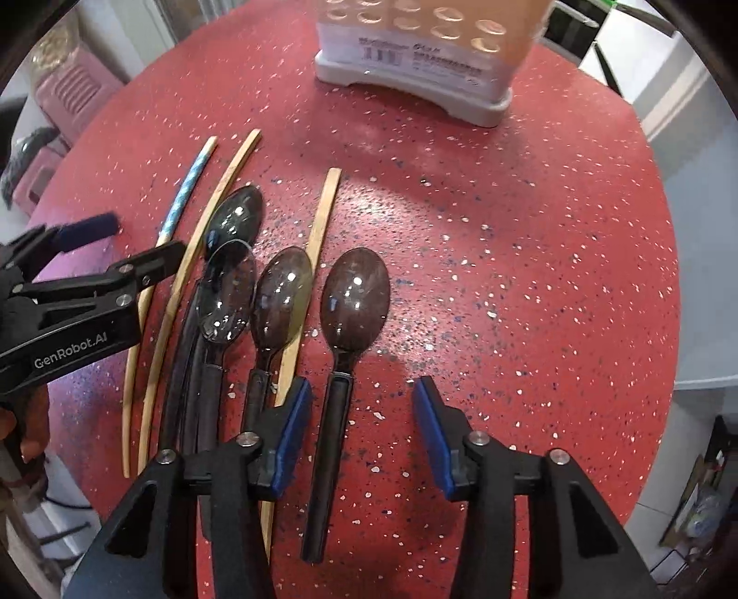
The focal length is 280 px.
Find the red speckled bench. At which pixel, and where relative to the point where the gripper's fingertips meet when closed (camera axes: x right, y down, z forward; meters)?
(507, 230), offset (0.083, -0.085, 0.014)

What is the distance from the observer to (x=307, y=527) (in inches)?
4.35

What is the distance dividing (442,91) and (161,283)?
0.220 meters

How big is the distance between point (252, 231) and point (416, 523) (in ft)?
0.573

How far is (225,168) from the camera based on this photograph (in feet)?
0.504

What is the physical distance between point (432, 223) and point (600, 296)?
0.122 metres

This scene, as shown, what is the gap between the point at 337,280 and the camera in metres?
0.135

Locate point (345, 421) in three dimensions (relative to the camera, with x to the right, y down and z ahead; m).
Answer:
(-0.007, 0.048, 0.121)

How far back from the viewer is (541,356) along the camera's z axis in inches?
5.07

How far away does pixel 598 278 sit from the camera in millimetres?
137

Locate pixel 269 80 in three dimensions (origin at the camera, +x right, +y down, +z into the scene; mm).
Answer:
(-81, -206, 175)

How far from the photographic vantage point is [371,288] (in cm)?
13.3

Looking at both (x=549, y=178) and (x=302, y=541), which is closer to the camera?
(x=302, y=541)

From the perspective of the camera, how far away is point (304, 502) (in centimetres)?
11.6

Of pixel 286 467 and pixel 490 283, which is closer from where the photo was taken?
pixel 286 467

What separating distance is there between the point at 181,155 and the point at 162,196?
38mm

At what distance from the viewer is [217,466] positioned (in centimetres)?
6.3
